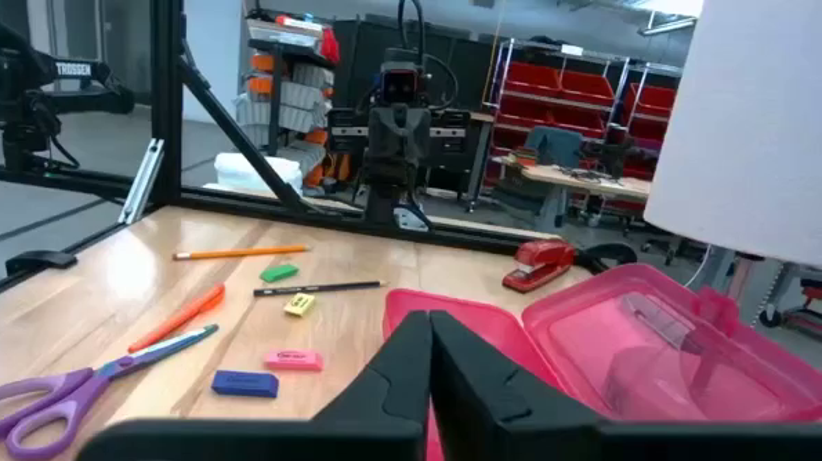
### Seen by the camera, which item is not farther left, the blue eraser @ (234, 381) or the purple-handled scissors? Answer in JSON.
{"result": "the blue eraser"}

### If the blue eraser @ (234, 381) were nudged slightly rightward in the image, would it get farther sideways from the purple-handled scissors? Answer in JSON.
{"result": "yes"}

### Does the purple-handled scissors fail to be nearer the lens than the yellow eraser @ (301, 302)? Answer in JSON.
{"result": "no"}

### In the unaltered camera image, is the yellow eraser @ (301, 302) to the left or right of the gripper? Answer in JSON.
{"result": "left"}

